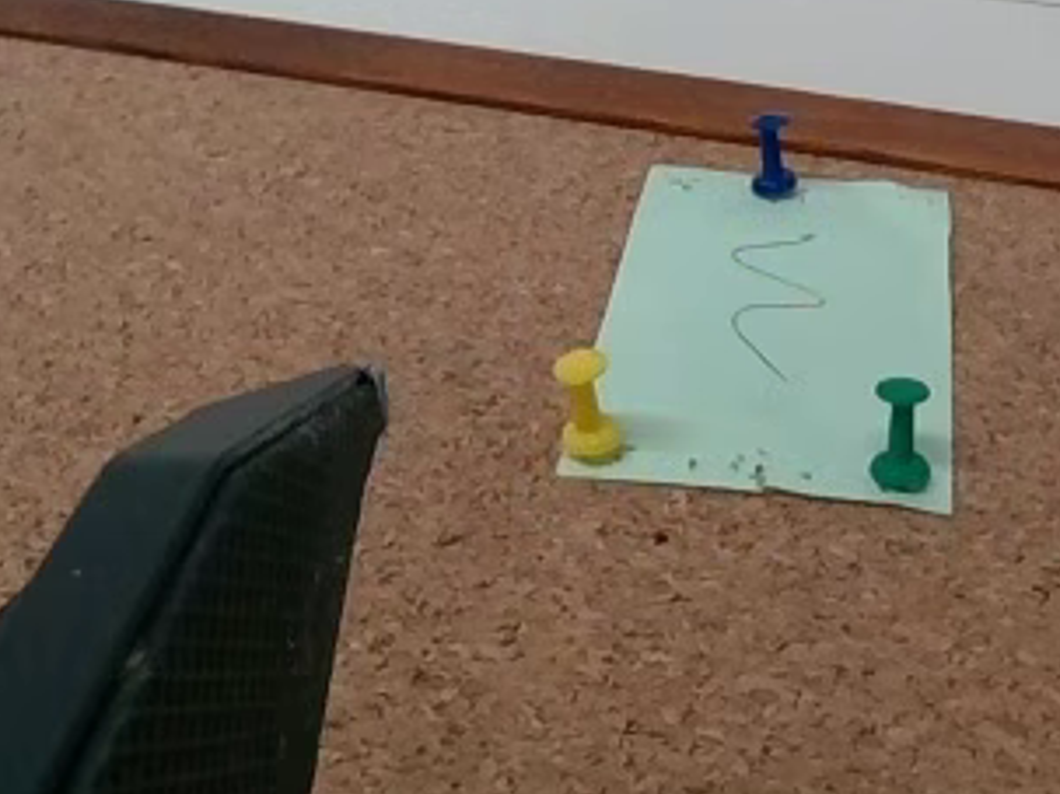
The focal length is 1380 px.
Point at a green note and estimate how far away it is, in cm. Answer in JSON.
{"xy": [778, 327], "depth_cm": 20.0}
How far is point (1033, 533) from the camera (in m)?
0.17
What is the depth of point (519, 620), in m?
0.16
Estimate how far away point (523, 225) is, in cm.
22.1
